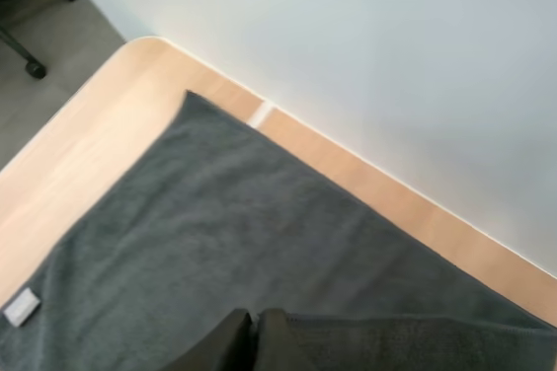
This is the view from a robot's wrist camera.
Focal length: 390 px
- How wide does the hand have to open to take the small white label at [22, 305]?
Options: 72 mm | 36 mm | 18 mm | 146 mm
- 36 mm
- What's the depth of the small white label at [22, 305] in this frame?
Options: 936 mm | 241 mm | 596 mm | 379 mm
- 379 mm
